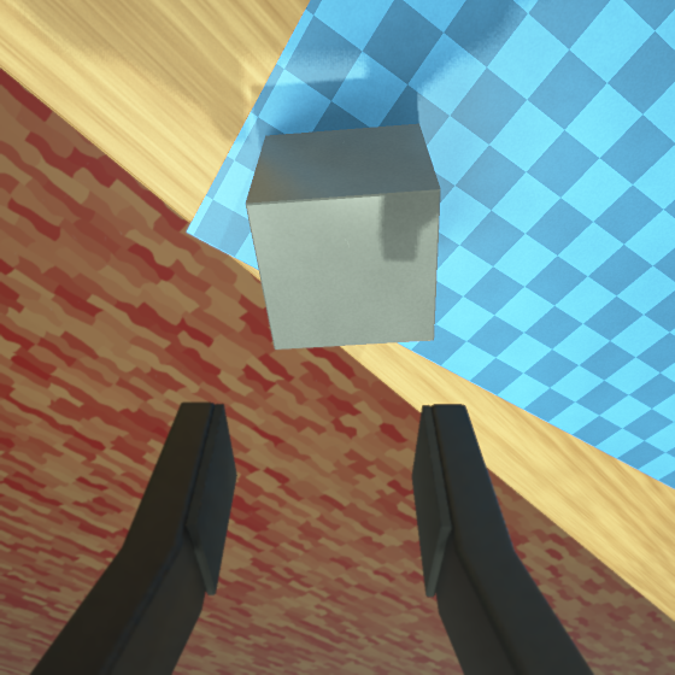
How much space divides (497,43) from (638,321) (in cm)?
12.1

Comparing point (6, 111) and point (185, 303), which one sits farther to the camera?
point (185, 303)

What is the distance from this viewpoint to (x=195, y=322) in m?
1.034

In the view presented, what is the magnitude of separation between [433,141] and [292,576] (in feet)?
5.578

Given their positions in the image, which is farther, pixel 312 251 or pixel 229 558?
pixel 229 558

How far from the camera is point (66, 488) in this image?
1.378 metres

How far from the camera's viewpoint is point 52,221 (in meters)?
0.899

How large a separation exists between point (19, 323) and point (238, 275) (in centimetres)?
44.3

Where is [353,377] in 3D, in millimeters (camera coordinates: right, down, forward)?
(34, 83, 1125)

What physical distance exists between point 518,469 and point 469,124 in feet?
0.581

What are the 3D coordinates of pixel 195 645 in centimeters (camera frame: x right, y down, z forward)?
(-51.9, 112.8, 199.7)

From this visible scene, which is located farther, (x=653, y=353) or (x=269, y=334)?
(x=269, y=334)

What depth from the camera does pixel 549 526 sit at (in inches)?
58.11

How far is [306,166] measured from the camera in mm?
145

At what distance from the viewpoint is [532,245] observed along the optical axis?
19.0 cm

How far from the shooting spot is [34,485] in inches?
53.91

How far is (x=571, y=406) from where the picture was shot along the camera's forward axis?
0.242 metres
